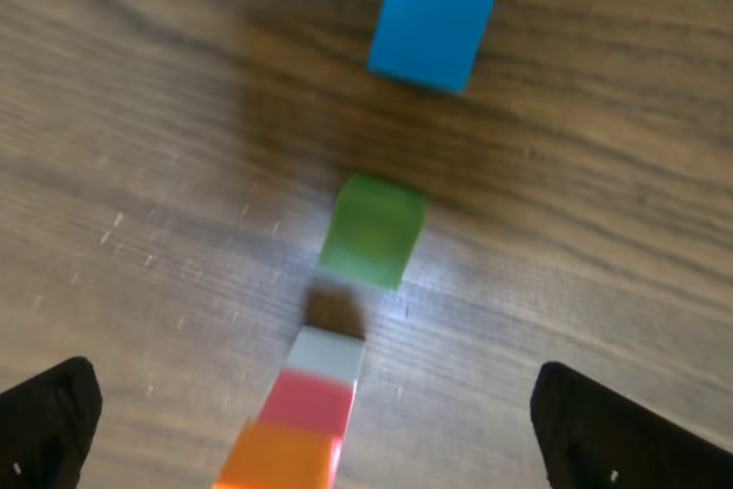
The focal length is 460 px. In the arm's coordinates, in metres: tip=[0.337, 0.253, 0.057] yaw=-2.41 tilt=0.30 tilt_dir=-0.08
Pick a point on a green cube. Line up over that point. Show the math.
Green cube: at (373, 231)
Where the gripper would land: (356, 273)
Offset right in the image: about 0.007 m
Offset up in the image: about 0.023 m
Image right, in the arm's axes = (cos(yaw), sin(yaw)) = (cos(-2.41), sin(-2.41)) = (-0.744, -0.668)
Image up, in the arm's axes = (-sin(yaw), cos(yaw)) = (0.668, -0.744)
Move = offset right * image right + offset up * image up = 0.007 * (-0.744, -0.668) + 0.023 * (0.668, -0.744) = (0.010, -0.022) m
New position = tip + move = (0.337, 0.253) + (0.010, -0.022) = (0.347, 0.231) m
Distance to move = sqrt(0.010^2 + (-0.022)^2) = 0.024 m
Already lined up (within 0.02 m)? 0.024 >= 0.02, so no
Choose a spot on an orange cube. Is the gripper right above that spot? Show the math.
Orange cube: at (284, 460)
Where the gripper would land: (356, 273)
Offset right in the image: about -0.010 m
Offset up in the image: about -0.032 m
Image right, in the arm's axes = (cos(yaw), sin(yaw)) = (cos(-2.41), sin(-2.41)) = (-0.744, -0.668)
Image up, in the arm's axes = (-sin(yaw), cos(yaw)) = (0.668, -0.744)
Move = offset right * image right + offset up * image up = -0.010 * (-0.744, -0.668) + (-0.032) * (0.668, -0.744) = (-0.014, 0.030) m
New position = tip + move = (0.337, 0.253) + (-0.014, 0.030) = (0.323, 0.283) m
Distance to move = sqrt((-0.014)^2 + 0.030^2) = 0.033 m
Lined up (within 0.02 m)? 0.033 >= 0.02, so no
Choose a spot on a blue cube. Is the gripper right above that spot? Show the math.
Blue cube: at (434, 37)
Where the gripper would land: (356, 273)
Offset right in the image: about 0.020 m
Offset up in the image: about 0.075 m
Image right, in the arm's axes = (cos(yaw), sin(yaw)) = (cos(-2.41), sin(-2.41)) = (-0.744, -0.668)
Image up, in the arm's axes = (-sin(yaw), cos(yaw)) = (0.668, -0.744)
Move = offset right * image right + offset up * image up = 0.020 * (-0.744, -0.668) + 0.075 * (0.668, -0.744) = (0.035, -0.069) m
New position = tip + move = (0.337, 0.253) + (0.035, -0.069) = (0.372, 0.184) m
Distance to move = sqrt(0.035^2 + (-0.069)^2) = 0.077 m
Lined up (within 0.02 m)? 0.077 >= 0.02, so no
